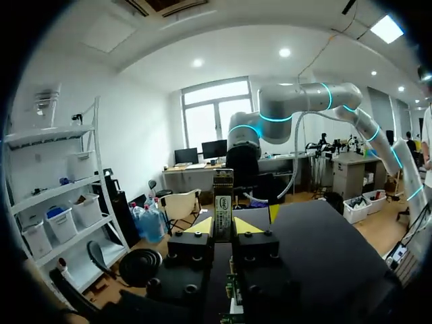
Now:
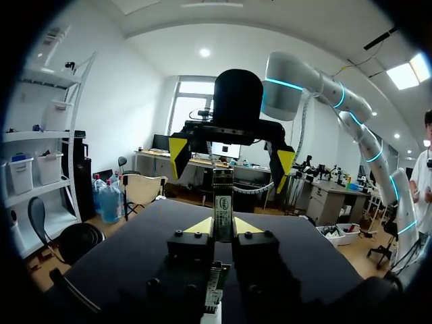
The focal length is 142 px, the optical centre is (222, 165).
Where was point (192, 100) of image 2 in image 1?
[200, 108]
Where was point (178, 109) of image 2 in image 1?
[189, 121]
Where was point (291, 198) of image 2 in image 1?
[317, 177]
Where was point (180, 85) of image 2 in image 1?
[184, 97]
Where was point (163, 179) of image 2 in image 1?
[196, 192]
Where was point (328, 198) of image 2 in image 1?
[349, 171]
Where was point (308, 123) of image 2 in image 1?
hidden
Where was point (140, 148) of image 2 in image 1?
[165, 167]
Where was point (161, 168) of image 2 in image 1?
[189, 179]
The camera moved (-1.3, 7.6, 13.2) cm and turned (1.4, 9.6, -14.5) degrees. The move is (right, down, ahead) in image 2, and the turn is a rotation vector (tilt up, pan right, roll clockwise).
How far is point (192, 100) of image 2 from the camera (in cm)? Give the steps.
In image 1: (200, 108)
Lens distortion: too large to triangulate
Depth ≈ 302.0 cm
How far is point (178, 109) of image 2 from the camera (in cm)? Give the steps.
In image 1: (189, 121)
Lens distortion: too large to triangulate
Depth ≈ 307.4 cm
